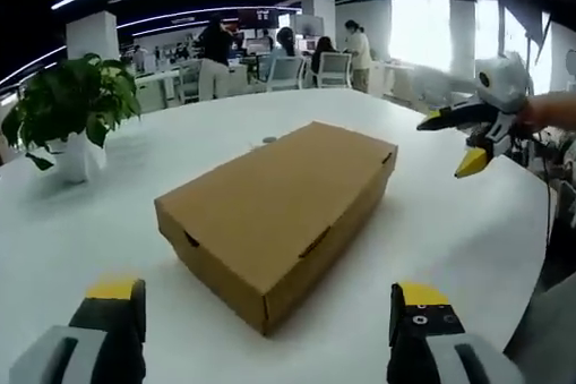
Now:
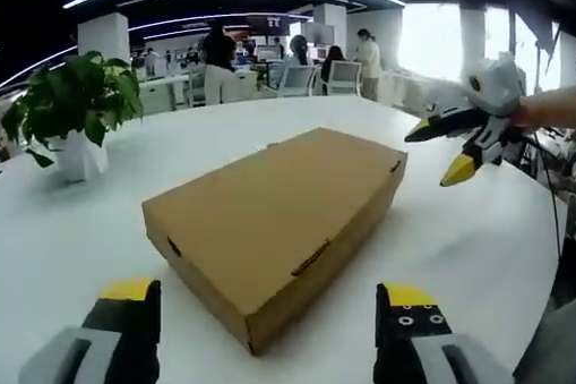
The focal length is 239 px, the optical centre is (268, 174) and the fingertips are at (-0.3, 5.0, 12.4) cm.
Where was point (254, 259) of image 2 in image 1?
[266, 245]
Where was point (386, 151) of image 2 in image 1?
[378, 143]
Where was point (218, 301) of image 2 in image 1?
[234, 285]
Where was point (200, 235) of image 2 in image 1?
[214, 226]
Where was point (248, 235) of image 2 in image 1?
[258, 225]
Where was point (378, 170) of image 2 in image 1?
[371, 162]
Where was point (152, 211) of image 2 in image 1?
[165, 207]
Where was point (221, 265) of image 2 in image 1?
[236, 252]
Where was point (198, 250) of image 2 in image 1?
[213, 241]
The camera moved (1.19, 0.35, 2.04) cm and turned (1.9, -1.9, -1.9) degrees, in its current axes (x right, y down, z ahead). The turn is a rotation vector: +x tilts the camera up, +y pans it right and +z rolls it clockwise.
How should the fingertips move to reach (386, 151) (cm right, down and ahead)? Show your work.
Match in image 1: (378, 143)
Lens distortion: small
Corrected for the turn = (378, 143) rotated by (-1.9, 1.9, 1.9) degrees = (388, 154)
Disparity in y = 154 - 151 = 3 px, too small to triangulate
Depth by eye ≈ 29.7 cm
Right of the camera ≈ 16.0 cm
Down from the camera ≈ -3.1 cm
From the fingertips = (right, down, depth) - fingertips = (16.0, -3.1, 29.7) - (-0.3, 5.0, 12.4) = (16.3, -8.1, 17.3) cm
Between the fingers? no
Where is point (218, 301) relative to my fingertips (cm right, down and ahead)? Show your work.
Match in image 1: (234, 285)
Lens distortion: too large to triangulate
Depth by eye ≈ 13.9 cm
Right of the camera ≈ -3.3 cm
Down from the camera ≈ 8.4 cm
From the fingertips = (right, down, depth) - fingertips = (-3.3, 8.4, 13.9) - (-0.3, 5.0, 12.4) = (-3.0, 3.4, 1.5) cm
Between the fingers? no
